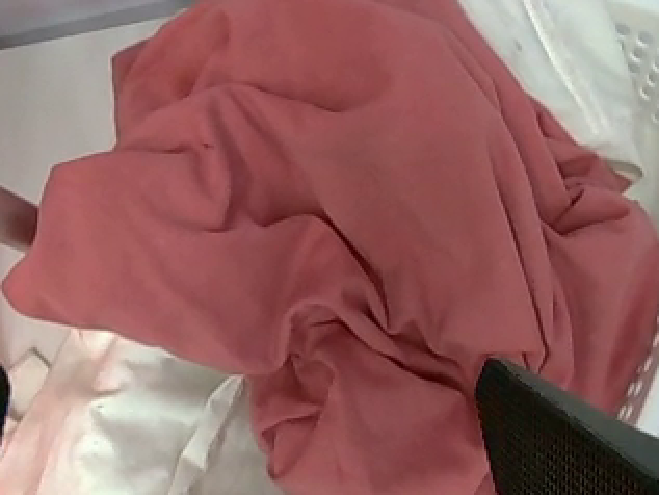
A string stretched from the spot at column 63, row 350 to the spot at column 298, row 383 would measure 0.139 meters.
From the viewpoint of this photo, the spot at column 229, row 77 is 0.379 meters away.
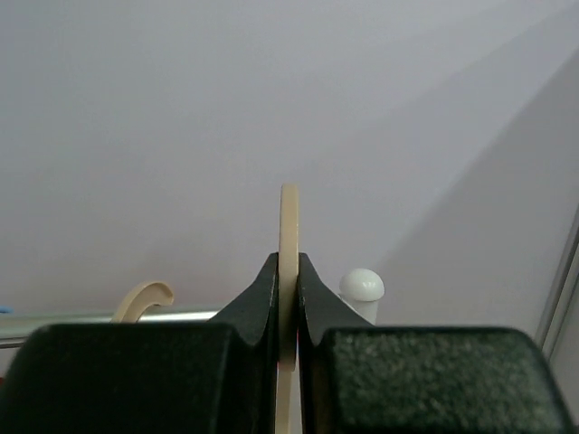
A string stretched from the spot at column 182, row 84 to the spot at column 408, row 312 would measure 0.487 meters.
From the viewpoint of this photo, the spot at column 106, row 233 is 0.413 meters away.
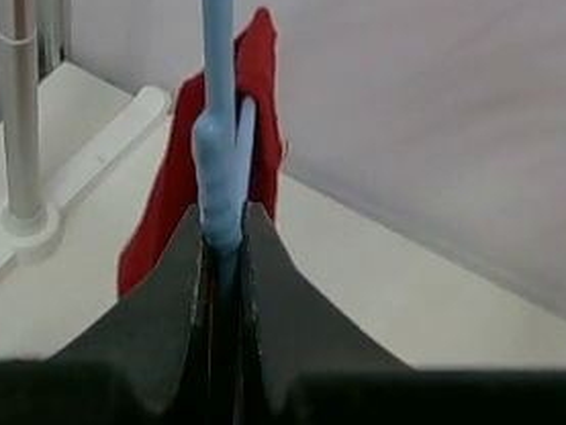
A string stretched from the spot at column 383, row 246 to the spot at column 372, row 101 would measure 0.144 meters.
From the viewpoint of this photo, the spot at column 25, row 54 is 0.463 meters away.
